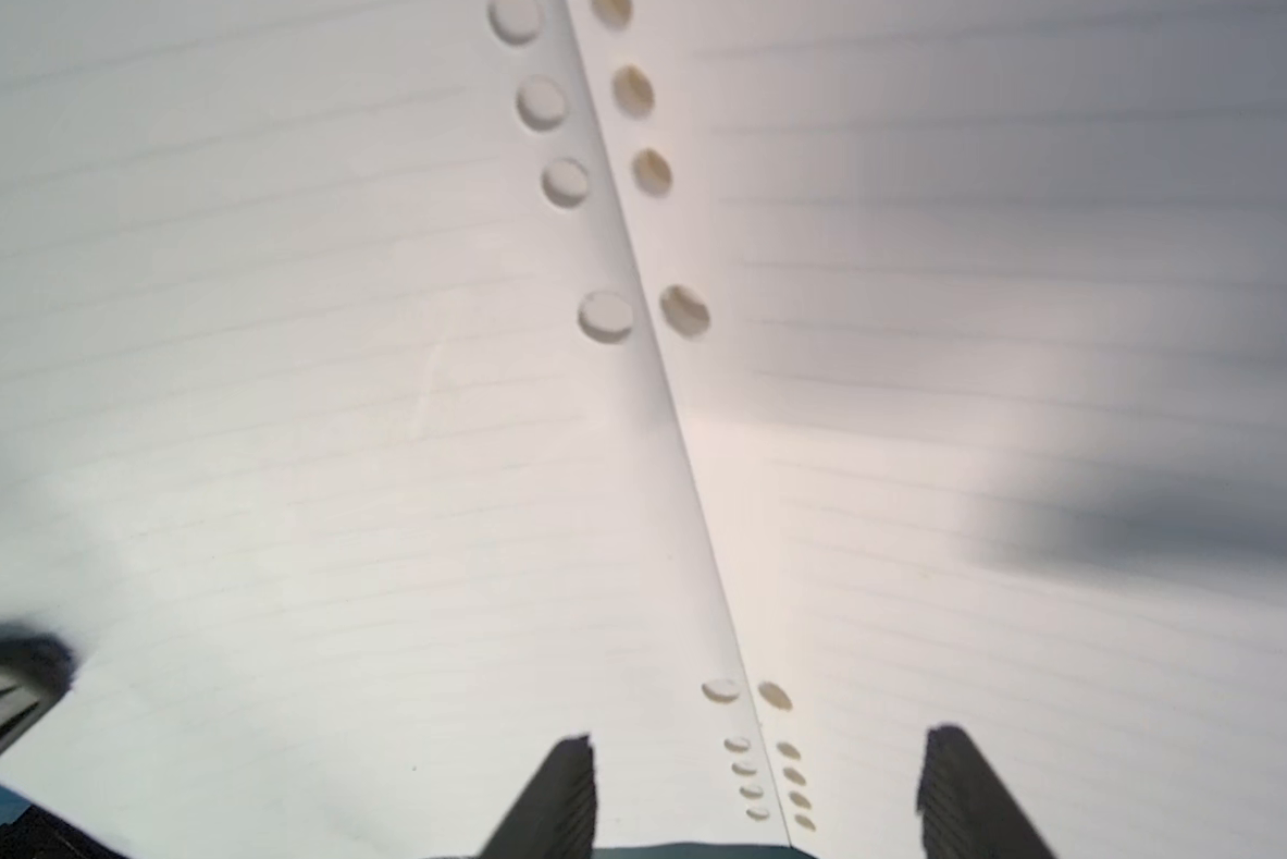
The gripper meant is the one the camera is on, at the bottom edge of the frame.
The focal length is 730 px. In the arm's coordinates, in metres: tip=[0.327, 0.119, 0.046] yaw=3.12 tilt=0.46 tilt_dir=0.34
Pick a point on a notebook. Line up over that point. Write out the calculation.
Notebook: pixel (747, 270)
Going straight down, the gripper lands at: (843, 578)
Offset right in the image ≈ -0.018 m
Offset up in the image ≈ 0.051 m
Image right, in the arm's axes = (cos(yaw), sin(yaw)) = (cos(3.12), sin(3.12)) = (-1.000, 0.022)
Image up, in the arm's axes = (-sin(yaw), cos(yaw)) = (-0.022, -1.000)
Move = offset right · image right + offset up · image up = -0.018 · (-1.000, 0.022) + 0.051 · (-0.022, -1.000) = (0.017, -0.051) m
Target = tip + move = (0.327, 0.119) + (0.017, -0.051) = (0.344, 0.068) m
Length of the move = √(0.017² + (-0.051)²) = 0.054 m
Lined up before the move (within 0.02 m)? 0.054 ≥ 0.02, so no
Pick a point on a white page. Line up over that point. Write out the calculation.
White page: pixel (152, 370)
Going straight down, the gripper lands at: (843, 578)
Offset right in the image ≈ -0.104 m
Offset up in the image ≈ 0.032 m
Image right, in the arm's axes = (cos(yaw), sin(yaw)) = (cos(3.12), sin(3.12)) = (-1.000, 0.022)
Image up, in the arm's axes = (-sin(yaw), cos(yaw)) = (-0.022, -1.000)
Move = offset right · image right + offset up · image up = -0.104 · (-1.000, 0.022) + 0.032 · (-0.022, -1.000) = (0.103, -0.034) m
Target = tip + move = (0.327, 0.119) + (0.103, -0.034) = (0.430, 0.085) m
Length of the move = √(0.103² + (-0.034)²) = 0.108 m
Lined up before the move (within 0.02 m)? 0.108 ≥ 0.02, so no
